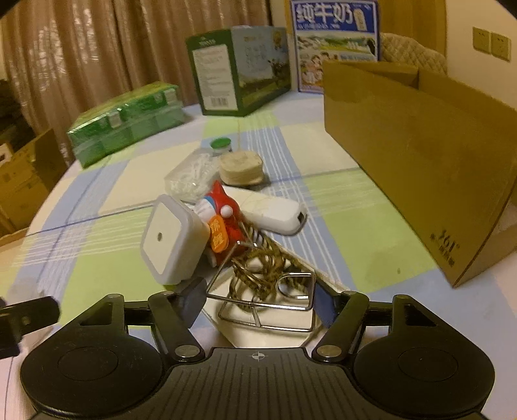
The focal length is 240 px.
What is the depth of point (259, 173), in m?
0.278
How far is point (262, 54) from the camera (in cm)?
46.3
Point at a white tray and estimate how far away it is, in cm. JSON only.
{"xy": [265, 336], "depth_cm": 15.7}
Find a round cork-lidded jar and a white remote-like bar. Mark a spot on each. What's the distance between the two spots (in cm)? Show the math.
Round cork-lidded jar: pixel (241, 168), depth ~ 26.5 cm
White remote-like bar: pixel (275, 213), depth ~ 23.0 cm
Gap across the image ~ 6.3 cm
Depth gap = 26.5 - 23.0 = 3.5 cm
Straight-line distance = sqrt(gap across the image**2 + depth gap**2) = sqrt(6.3**2 + 3.5**2) = 7.2 cm
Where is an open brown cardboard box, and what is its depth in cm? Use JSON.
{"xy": [414, 168], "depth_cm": 18.5}
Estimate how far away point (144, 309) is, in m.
0.083
